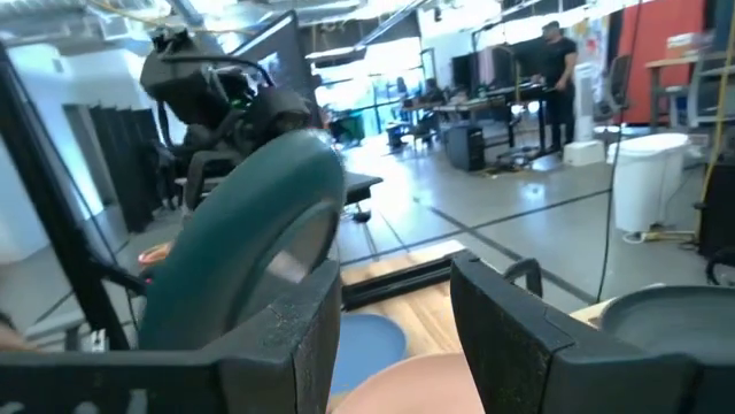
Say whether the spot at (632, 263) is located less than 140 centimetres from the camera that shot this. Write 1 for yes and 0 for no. 0
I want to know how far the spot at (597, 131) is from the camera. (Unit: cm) 448.0 centimetres
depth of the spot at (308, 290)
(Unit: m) 0.083 metres
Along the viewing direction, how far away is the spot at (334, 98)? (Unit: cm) 529.7 centimetres
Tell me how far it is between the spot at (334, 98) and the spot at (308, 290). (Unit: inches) 215.2 inches
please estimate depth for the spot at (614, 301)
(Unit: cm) 32.7 centimetres
